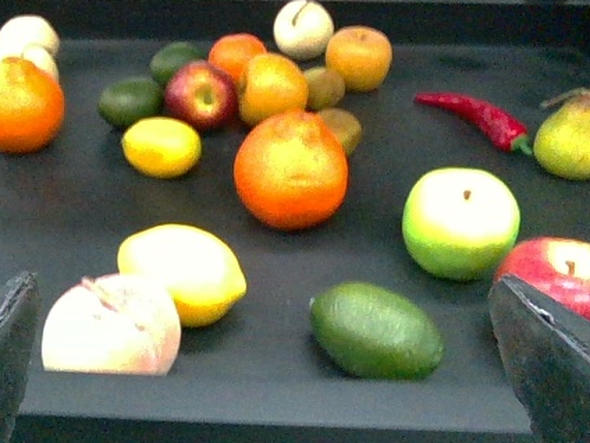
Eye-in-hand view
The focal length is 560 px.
Question: Consider the peach. Is the large pitted orange located at column 290, row 170 to its right or its left in the image?
Answer: Right.

Question: Which way does the large pitted orange located at column 290, row 170 need to move relative to the camera to reach the peach, farther or closer?
Answer: Closer.

Question: To land on the large pitted orange located at column 290, row 170, should the peach move up or down on screen?
Answer: Up.

